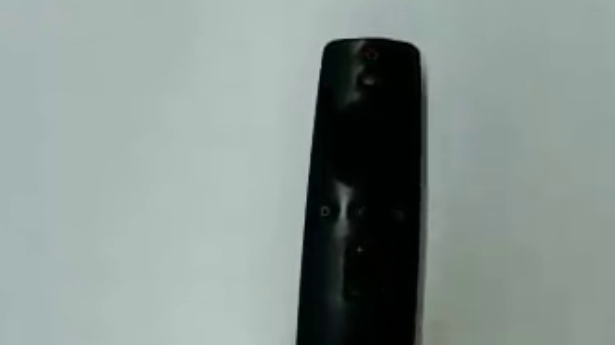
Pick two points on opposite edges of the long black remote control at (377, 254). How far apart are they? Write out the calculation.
Physical size ≈ 3.4 cm
Endpoints: (304, 248), (418, 258)
Size in the image = √((418 - 304)² + (258 - 248)²) = 114 px
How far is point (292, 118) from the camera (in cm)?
14.3
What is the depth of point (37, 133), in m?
0.141
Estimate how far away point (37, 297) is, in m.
0.123
